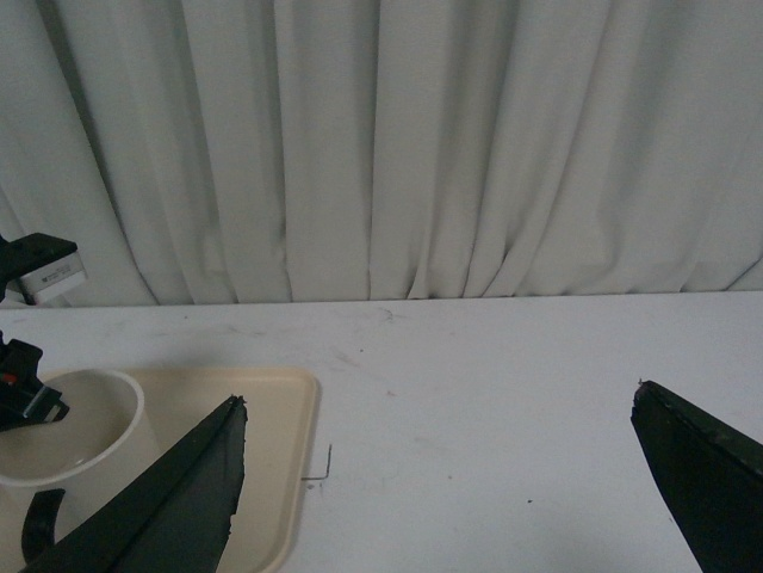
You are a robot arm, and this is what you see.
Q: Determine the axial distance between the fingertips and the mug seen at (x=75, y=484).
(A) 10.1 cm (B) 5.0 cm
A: A
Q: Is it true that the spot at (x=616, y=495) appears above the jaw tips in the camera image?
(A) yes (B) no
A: B
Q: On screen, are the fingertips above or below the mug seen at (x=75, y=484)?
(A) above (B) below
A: A
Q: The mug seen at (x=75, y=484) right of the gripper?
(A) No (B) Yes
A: A
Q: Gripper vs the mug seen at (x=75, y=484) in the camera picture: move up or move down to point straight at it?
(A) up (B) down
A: B
